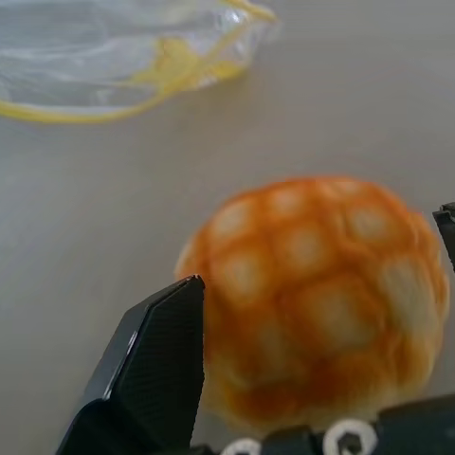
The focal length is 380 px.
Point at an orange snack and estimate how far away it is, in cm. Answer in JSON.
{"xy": [319, 269], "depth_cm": 9.2}
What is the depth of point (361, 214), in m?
0.10
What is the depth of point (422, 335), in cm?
9.5
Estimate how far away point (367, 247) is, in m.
0.10
